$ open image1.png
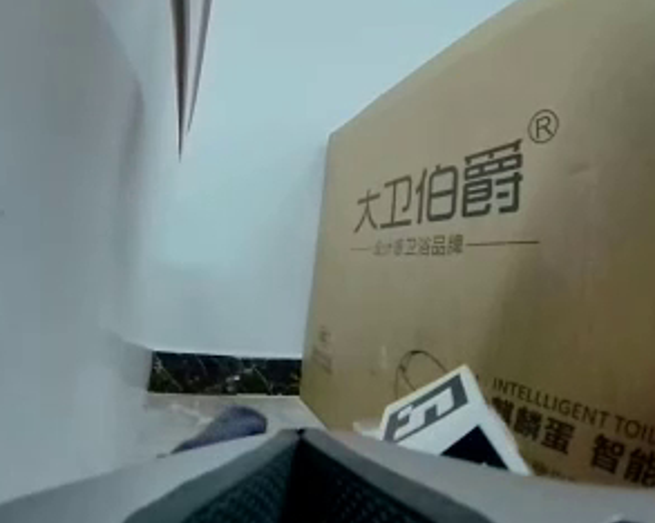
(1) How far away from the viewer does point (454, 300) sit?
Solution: 38.3cm.
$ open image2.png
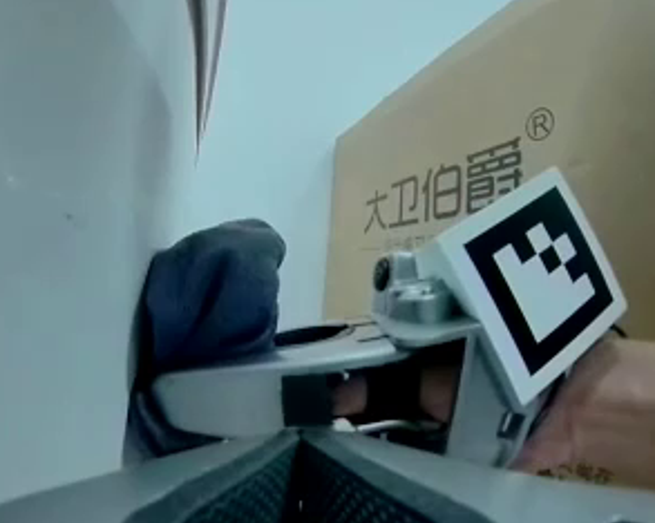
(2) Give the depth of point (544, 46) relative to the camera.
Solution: 28.8cm.
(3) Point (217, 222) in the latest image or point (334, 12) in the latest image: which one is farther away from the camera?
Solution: Point (334, 12) in the latest image.
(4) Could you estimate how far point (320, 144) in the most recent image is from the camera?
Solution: 82.1cm.
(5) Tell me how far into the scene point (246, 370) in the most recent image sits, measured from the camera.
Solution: 11.8cm.
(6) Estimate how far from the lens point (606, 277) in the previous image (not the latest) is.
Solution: 22.8cm.
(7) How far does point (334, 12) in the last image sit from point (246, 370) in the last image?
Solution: 105.3cm.
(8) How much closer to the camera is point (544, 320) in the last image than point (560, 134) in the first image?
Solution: 16.0cm.
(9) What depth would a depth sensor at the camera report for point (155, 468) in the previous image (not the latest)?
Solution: 7.4cm.
